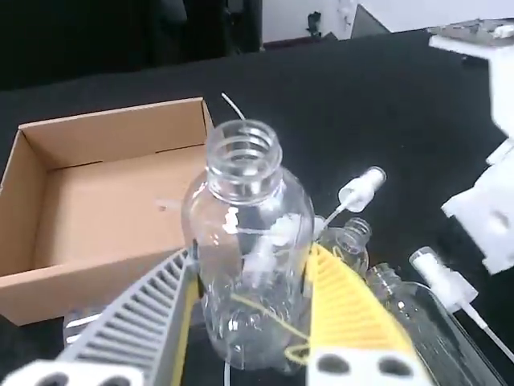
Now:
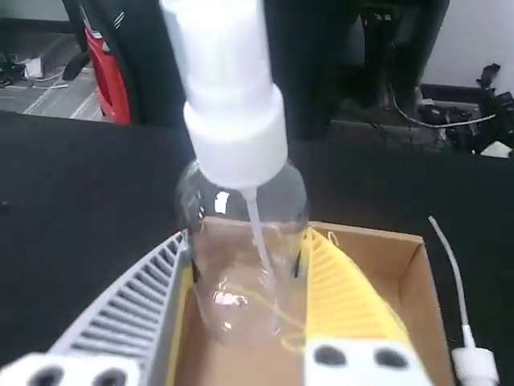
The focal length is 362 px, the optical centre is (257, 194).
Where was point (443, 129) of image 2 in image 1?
hidden
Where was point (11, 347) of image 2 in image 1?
out of view
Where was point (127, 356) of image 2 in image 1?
on the gripper
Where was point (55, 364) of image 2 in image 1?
on the gripper
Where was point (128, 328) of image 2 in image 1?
on the gripper
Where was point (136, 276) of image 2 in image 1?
on the gripper
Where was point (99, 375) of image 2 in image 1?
on the gripper
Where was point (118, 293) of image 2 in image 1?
on the gripper
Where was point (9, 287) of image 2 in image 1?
out of view
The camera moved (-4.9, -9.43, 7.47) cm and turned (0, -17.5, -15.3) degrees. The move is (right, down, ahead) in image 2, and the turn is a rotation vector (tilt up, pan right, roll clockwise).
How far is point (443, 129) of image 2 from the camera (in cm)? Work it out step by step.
In image 1: hidden, so can't triangulate
Depth ≈ 151.6 cm
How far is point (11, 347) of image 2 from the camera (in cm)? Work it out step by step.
In image 1: out of view, so can't triangulate
Depth ≈ 35.8 cm
